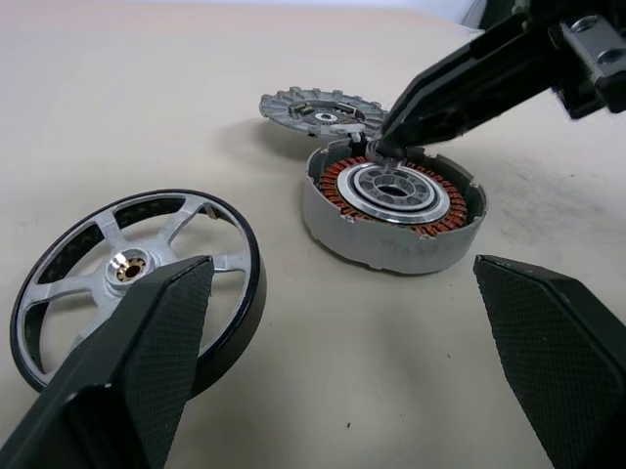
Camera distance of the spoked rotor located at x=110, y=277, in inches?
5 inches, roughly.

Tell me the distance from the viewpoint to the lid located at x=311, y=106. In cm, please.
It's roughly 27 centimeters from the lens.

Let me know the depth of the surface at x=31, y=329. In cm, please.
13 centimeters.

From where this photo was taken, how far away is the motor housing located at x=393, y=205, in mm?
Looks like 180 millimeters.

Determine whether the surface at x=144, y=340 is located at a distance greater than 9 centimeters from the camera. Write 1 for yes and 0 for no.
0

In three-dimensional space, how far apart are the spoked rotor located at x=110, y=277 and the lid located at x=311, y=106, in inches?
7 inches or so.

